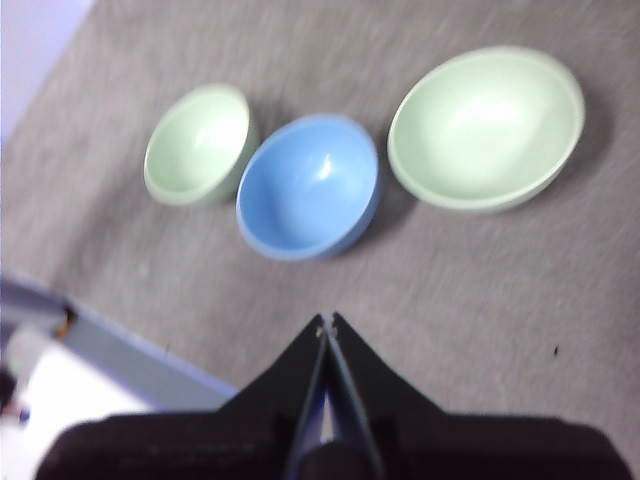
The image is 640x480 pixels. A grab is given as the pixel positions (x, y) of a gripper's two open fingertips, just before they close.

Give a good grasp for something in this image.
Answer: [[243, 249], [288, 204]]

